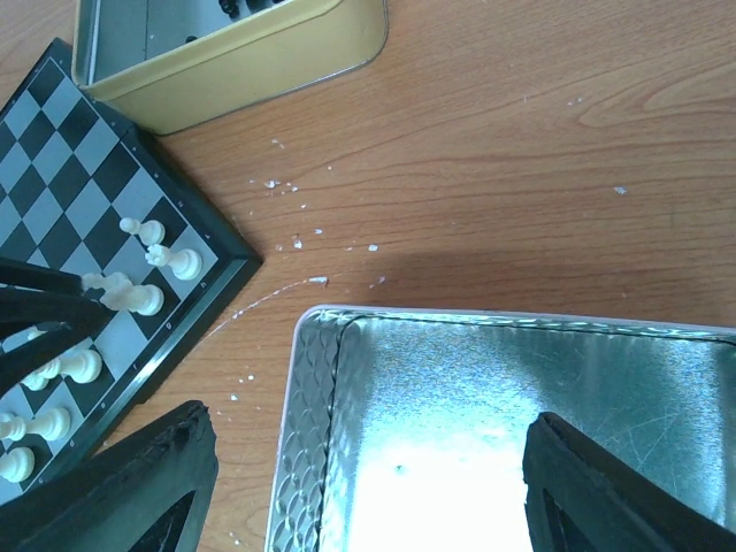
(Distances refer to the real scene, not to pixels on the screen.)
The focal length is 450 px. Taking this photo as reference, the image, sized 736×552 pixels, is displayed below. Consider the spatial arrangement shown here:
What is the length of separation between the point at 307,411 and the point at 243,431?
0.067m

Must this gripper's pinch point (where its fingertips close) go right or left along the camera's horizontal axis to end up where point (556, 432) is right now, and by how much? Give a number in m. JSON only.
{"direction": "right", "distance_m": 0.032}

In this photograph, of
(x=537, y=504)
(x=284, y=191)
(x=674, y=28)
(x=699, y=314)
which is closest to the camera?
(x=537, y=504)

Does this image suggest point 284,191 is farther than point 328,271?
Yes

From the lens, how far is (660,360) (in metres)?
0.175

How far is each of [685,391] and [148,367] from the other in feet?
0.851

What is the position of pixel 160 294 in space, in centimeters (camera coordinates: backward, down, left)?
(-25.7, 1.2, 11.9)

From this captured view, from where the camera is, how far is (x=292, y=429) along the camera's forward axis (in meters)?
0.182

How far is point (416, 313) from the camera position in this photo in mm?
194

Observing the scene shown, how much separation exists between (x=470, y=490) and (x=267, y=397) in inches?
4.42

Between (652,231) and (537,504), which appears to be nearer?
(537,504)

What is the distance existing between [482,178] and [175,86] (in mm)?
183

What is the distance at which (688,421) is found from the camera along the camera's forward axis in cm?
16.8

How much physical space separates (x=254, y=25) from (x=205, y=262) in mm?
126

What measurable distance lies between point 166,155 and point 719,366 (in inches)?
12.32

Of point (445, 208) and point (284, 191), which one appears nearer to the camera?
point (445, 208)

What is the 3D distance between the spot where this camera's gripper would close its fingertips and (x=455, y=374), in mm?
115

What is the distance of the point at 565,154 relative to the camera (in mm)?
206

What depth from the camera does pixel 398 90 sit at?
0.807 ft

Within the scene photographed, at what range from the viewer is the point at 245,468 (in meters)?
0.236

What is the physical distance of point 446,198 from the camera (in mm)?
224

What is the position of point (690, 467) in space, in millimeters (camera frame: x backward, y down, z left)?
(-165, 72, -120)

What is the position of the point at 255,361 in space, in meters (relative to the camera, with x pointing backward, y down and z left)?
(-0.246, 0.048, 0.061)

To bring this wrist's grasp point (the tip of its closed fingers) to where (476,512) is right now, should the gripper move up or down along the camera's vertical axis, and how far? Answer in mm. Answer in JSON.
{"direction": "down", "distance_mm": 68}

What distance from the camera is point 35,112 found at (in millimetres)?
345

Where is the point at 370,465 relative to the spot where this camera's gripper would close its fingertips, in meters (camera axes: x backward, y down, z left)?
(-0.113, 0.057, 0.000)

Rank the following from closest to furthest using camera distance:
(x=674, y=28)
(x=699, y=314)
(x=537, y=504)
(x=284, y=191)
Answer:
(x=537, y=504), (x=699, y=314), (x=674, y=28), (x=284, y=191)
